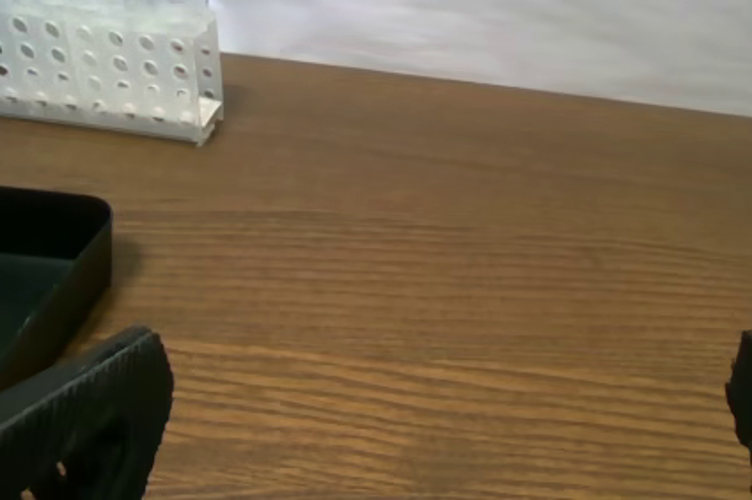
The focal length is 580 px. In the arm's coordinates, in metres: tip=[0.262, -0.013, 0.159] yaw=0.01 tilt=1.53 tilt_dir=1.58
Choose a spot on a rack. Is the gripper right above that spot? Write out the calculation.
Rack: at (78, 57)
Where the gripper would land: below the image
Gap right in the image ≈ -0.263 m
Gap up in the image ≈ 0.331 m
Image right, in the arm's axes = (cos(yaw), sin(yaw)) = (cos(0.01), sin(0.01)) = (1.000, 0.010)
Image up, in the arm's axes = (-sin(yaw), cos(yaw)) = (-0.010, 1.000)
Move = gap right * image right + gap up * image up = -0.263 * (1.000, 0.010) + 0.331 * (-0.010, 1.000) = (-0.266, 0.328) m
New position = tip + move = (0.262, -0.013) + (-0.266, 0.328) = (-0.004, 0.315) m
Length of the move = sqrt((-0.266)^2 + 0.328^2) = 0.422 m
Lined up (within 0.02 m)? 0.422 >= 0.02, so no
